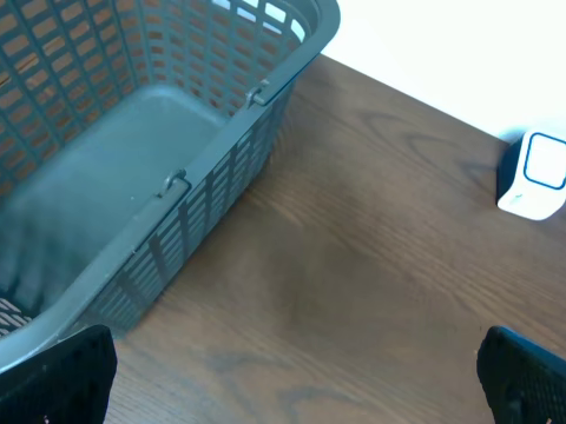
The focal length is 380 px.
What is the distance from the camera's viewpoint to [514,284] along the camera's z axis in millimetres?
566

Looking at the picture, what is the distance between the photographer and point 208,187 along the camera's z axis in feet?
1.103

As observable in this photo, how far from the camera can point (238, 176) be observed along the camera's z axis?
425 millimetres

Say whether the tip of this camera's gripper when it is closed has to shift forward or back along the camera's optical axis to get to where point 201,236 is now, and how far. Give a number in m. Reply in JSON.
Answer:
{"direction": "forward", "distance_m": 0.355}

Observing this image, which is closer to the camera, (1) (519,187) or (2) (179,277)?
(2) (179,277)

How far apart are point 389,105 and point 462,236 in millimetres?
268

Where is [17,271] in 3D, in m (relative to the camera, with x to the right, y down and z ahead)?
(-0.309, 0.069, 0.451)

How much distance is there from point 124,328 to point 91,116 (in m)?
0.301

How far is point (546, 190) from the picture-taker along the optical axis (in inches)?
22.39

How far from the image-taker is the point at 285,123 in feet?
2.096

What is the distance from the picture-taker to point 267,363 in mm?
468

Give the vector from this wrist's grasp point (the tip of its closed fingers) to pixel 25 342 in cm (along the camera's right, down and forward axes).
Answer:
(-13.2, 3.2, 10.1)

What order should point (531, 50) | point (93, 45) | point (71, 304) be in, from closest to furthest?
point (71, 304) < point (93, 45) < point (531, 50)

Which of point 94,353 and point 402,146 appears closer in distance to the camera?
point 94,353

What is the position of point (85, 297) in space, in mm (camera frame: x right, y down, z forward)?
(-107, 46, 210)

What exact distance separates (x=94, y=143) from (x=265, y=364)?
378 millimetres

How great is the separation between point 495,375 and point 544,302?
594 millimetres

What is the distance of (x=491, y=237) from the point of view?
59.7 centimetres

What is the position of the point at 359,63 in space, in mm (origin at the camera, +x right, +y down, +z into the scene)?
(142, -277, 707)

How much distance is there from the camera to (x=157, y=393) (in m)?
0.436

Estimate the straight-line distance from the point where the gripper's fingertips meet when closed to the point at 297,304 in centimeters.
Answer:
42.1

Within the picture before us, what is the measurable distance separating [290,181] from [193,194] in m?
0.292

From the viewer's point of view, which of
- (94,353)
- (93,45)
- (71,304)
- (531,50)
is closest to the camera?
(94,353)

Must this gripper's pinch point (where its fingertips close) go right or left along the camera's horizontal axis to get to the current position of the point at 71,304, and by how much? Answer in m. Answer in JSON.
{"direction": "left", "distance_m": 0.115}

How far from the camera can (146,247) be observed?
0.287 m

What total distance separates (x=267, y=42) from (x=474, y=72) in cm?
38.4

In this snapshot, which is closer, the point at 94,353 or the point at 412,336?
the point at 94,353
